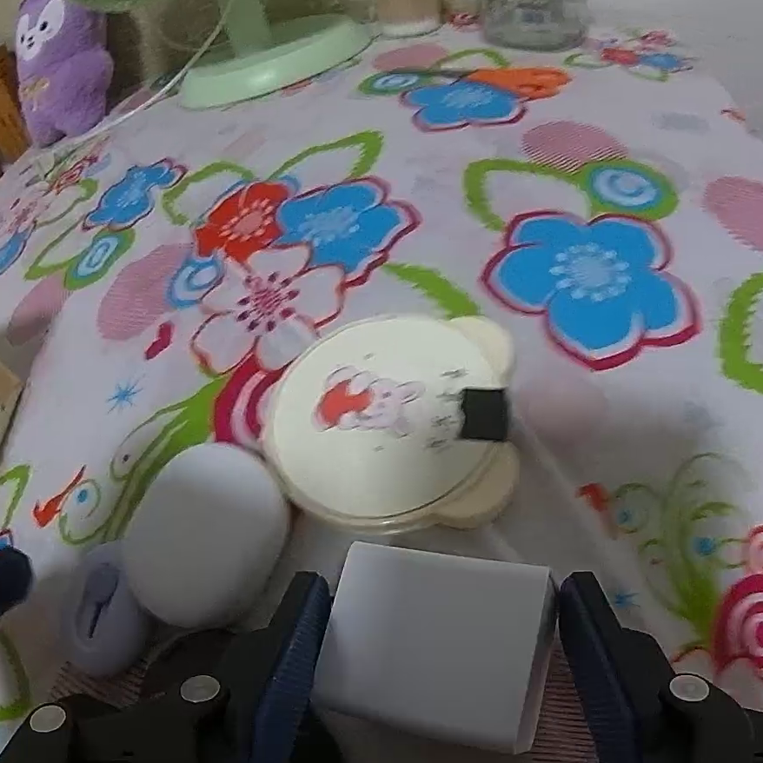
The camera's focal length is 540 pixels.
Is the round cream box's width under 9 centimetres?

Yep.

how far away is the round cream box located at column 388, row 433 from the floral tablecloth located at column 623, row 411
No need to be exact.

The distance is about 7 centimetres.

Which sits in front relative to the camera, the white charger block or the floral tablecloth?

The white charger block is closer.

